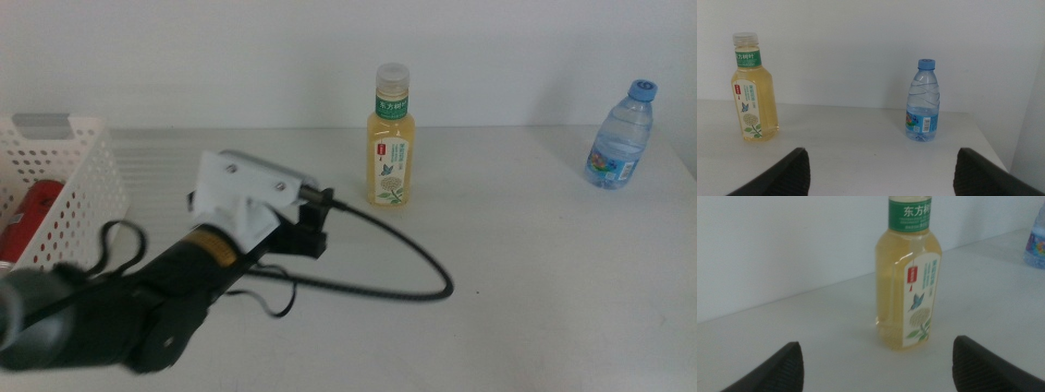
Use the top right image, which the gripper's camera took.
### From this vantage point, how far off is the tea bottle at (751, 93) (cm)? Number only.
45

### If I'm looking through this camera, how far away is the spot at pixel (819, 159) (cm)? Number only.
44

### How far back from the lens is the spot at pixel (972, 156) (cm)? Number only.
10

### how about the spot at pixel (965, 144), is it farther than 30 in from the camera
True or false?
false

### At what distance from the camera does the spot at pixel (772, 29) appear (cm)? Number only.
61

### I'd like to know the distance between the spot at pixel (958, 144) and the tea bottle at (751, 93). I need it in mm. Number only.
409

